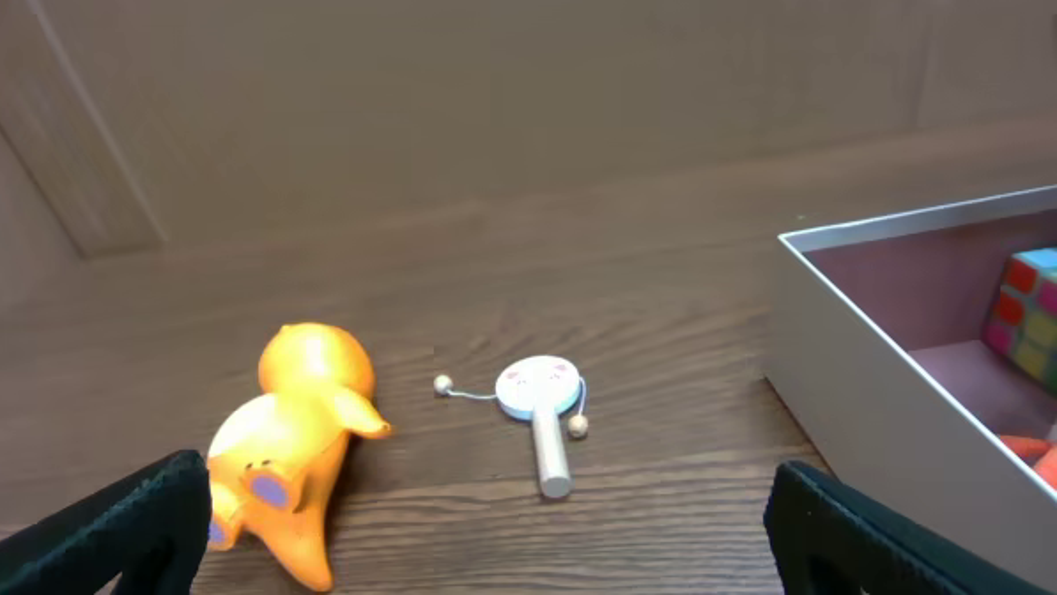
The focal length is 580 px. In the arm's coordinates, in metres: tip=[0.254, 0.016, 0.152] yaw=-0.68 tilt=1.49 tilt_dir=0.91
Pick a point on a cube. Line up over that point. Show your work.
Cube: at (1018, 332)
Going straight down, the gripper lands: below the image
Gap right in the image ≈ 0.252 m
Gap up in the image ≈ 0.174 m
Image right, in the arm's axes = (cos(yaw), sin(yaw)) = (cos(-0.68), sin(-0.68)) = (0.778, -0.629)
Image up, in the arm's axes = (-sin(yaw), cos(yaw)) = (0.629, 0.778)
Move = gap right × image right + gap up × image up = 0.252 × (0.778, -0.629) + 0.174 × (0.629, 0.778) = (0.306, -0.023) m
Goal = tip + move = (0.254, 0.016) + (0.306, -0.023) = (0.560, -0.007) m
Length of the move = √(0.306² + (-0.023)²) = 0.307 m
Already lined up (within 0.02 m)? 0.307 ≥ 0.02, so no
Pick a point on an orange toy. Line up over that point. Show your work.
Orange toy: at (280, 443)
Going straight down, the gripper lands: below the image
Gap right in the image ≈ -0.108 m
Gap up in the image ≈ 0.110 m
Image right, in the arm's axes = (cos(yaw), sin(yaw)) = (cos(-0.68), sin(-0.68)) = (0.778, -0.629)
Image up, in the arm's axes = (-sin(yaw), cos(yaw)) = (0.629, 0.778)
Move = gap right × image right + gap up × image up = -0.108 × (0.778, -0.629) + 0.110 × (0.629, 0.778) = (-0.015, 0.154) m
Goal = tip + move = (0.254, 0.016) + (-0.015, 0.154) = (0.239, 0.170) m
Length of the move = √((-0.015)² + 0.154²) = 0.155 m
Already lined up (within 0.02 m)? 0.155 ≥ 0.02, so no
